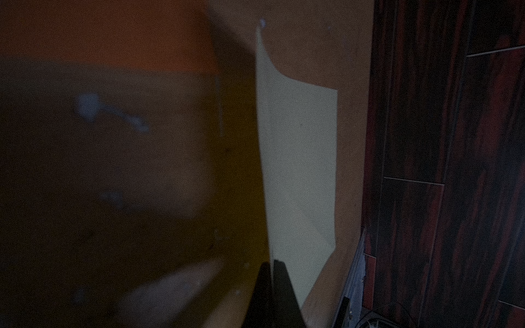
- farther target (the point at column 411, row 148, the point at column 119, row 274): the point at column 411, row 148
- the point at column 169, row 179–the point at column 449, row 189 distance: 52.7 cm
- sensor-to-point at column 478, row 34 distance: 31.4 cm
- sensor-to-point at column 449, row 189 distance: 38.6 cm
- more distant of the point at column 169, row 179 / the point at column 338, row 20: the point at column 338, row 20
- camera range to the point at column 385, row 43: 38.6 cm
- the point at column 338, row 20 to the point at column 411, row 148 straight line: 34.2 cm
